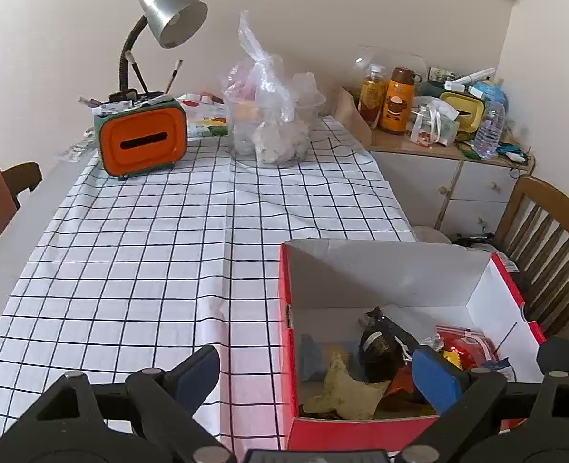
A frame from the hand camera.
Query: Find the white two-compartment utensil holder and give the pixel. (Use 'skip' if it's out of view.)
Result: skip
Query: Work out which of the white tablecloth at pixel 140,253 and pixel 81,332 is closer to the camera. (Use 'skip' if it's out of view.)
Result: Pixel 81,332.
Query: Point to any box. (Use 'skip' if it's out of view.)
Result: 408,427
